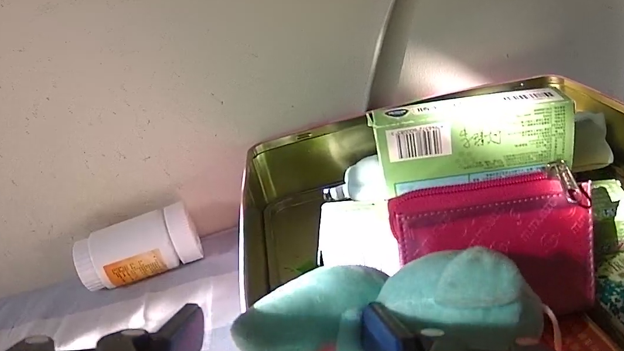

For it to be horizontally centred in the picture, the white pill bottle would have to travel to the right.
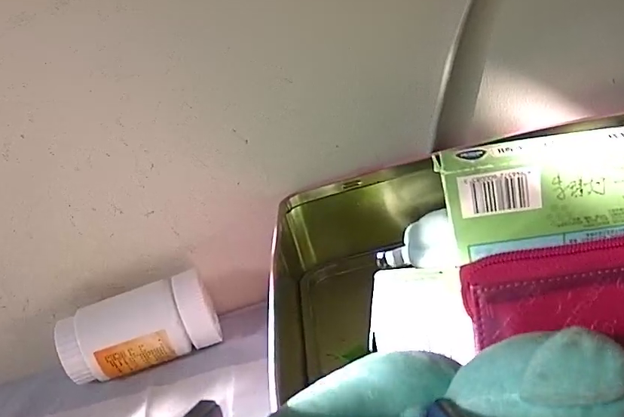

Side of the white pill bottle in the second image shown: left.
